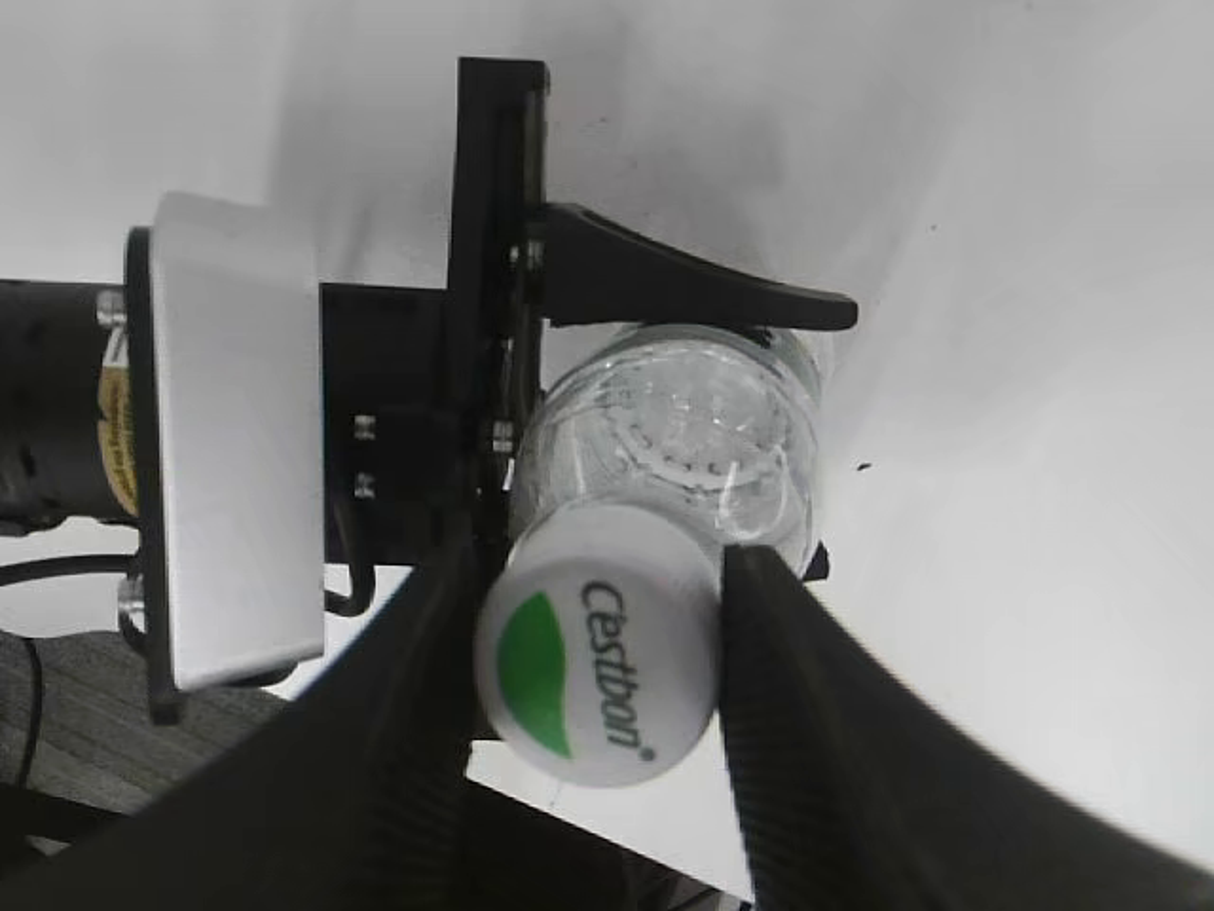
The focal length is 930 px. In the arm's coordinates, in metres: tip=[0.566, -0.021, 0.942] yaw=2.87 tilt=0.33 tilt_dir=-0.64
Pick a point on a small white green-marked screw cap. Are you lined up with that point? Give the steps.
Small white green-marked screw cap: pixel (594, 659)
Going straight down, the gripper lands at: (602, 615)
Offset right in the image ≈ 0.004 m
Offset up in the image ≈ 0.004 m
Image right, in the arm's axes = (cos(yaw), sin(yaw)) = (cos(2.87), sin(2.87)) = (-0.963, 0.268)
Image up, in the arm's axes = (-sin(yaw), cos(yaw)) = (-0.268, -0.963)
Move = offset right × image right + offset up × image up = 0.004 × (-0.963, 0.268) + 0.004 × (-0.268, -0.963) = (-0.005, -0.003) m
Goal = tip + move = (0.566, -0.021) + (-0.005, -0.003) = (0.561, -0.024) m
Length of the move = √((-0.005)² + (-0.003)²) = 0.006 m
Lined up (within 0.02 m)? 0.006 < 0.02, so yes
